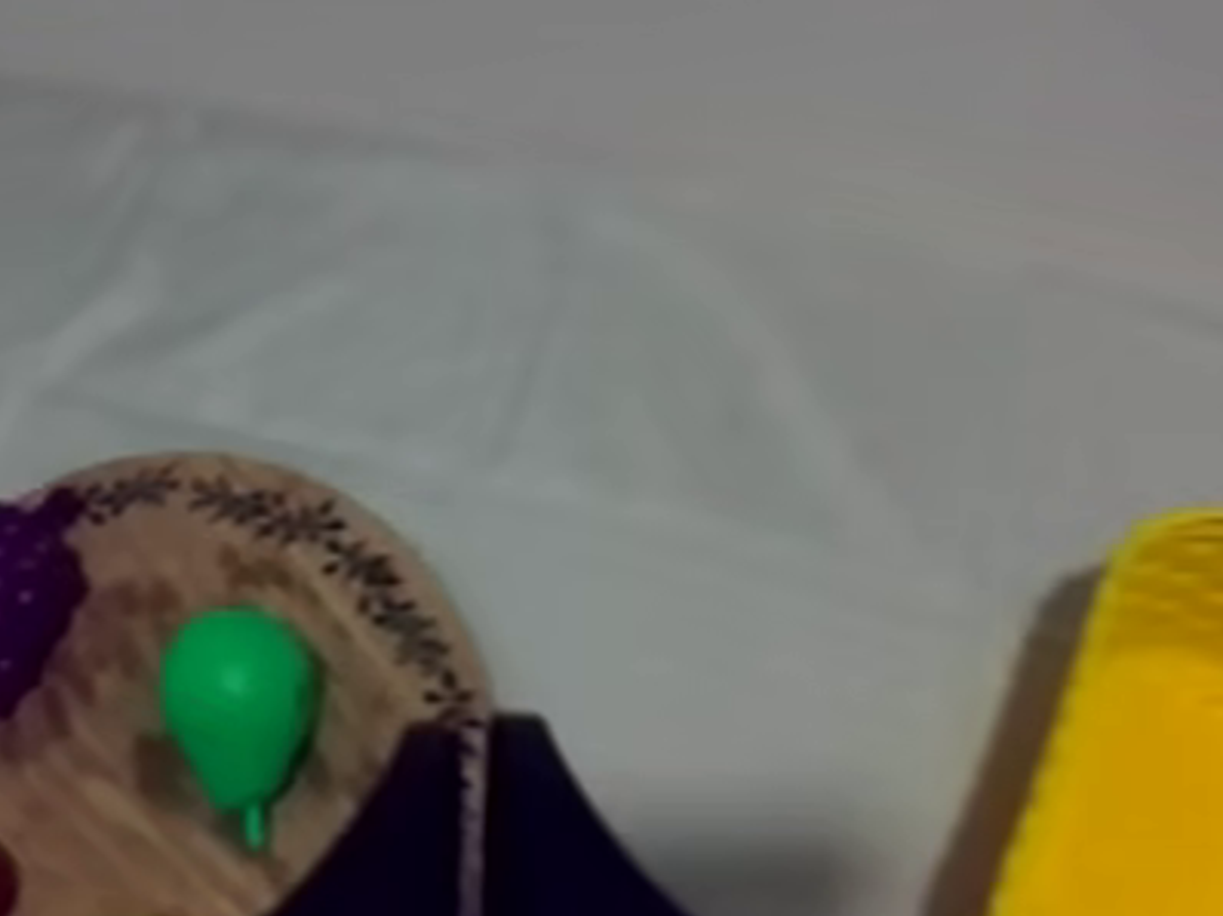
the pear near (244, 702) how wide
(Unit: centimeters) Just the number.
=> 6.0
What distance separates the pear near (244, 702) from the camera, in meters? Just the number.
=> 0.426
